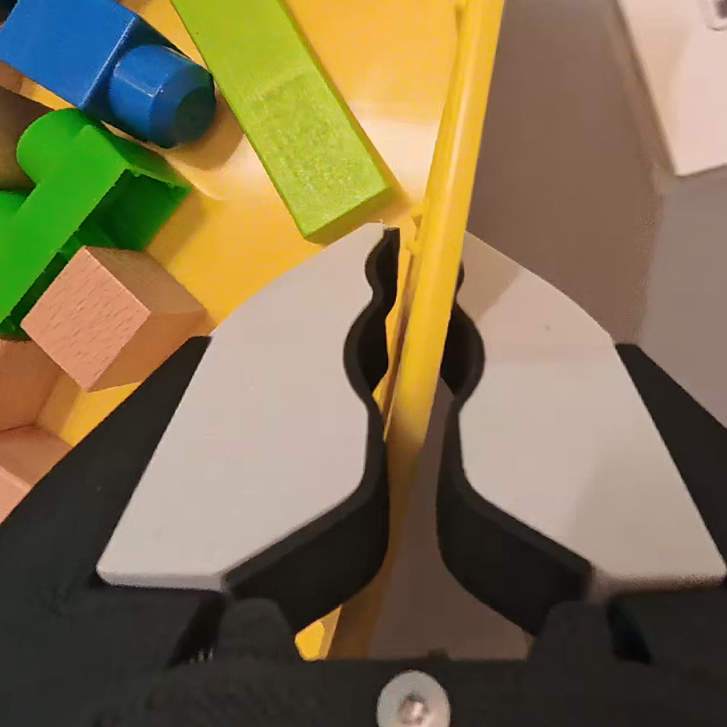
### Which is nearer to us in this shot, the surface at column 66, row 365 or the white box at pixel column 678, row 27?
the surface at column 66, row 365

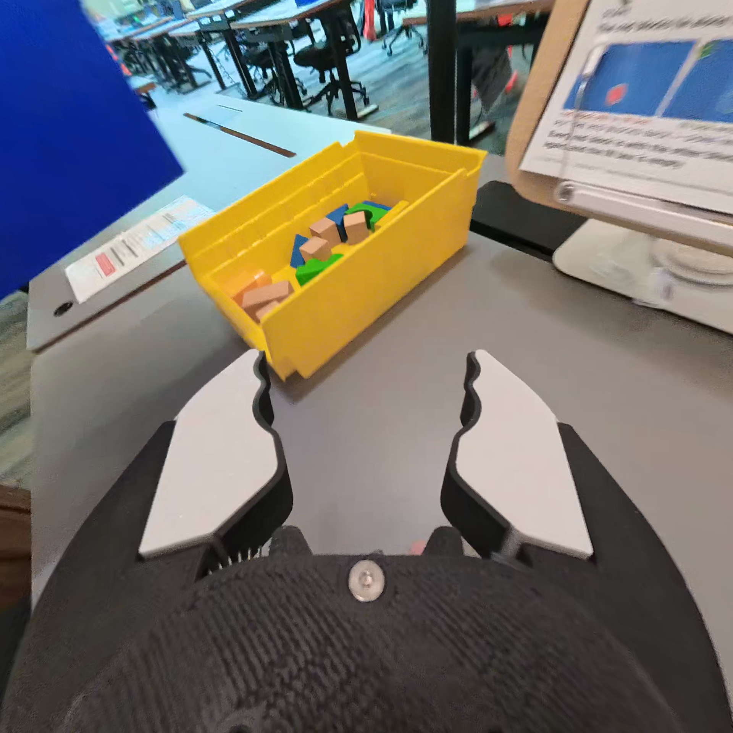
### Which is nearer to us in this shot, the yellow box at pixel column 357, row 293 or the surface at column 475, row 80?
the yellow box at pixel column 357, row 293

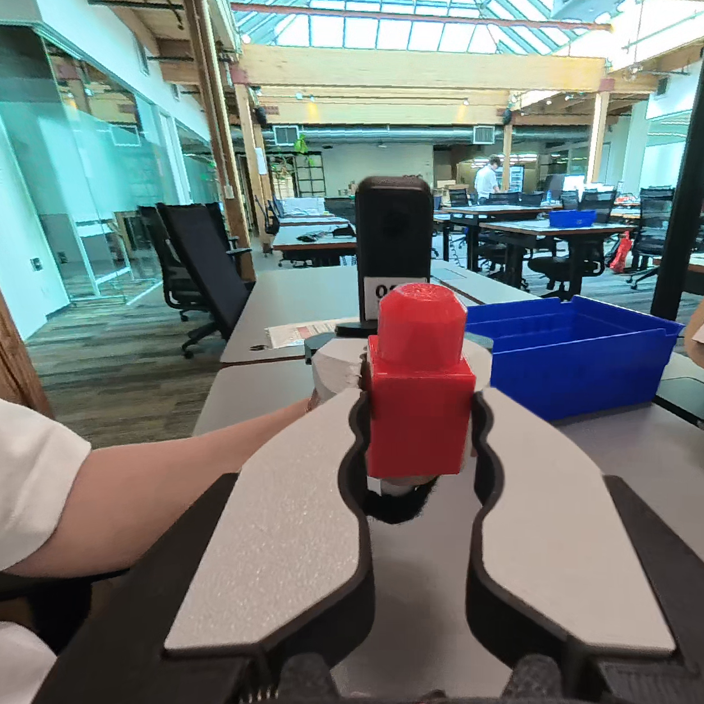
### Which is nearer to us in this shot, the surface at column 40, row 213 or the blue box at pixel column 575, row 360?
the blue box at pixel column 575, row 360

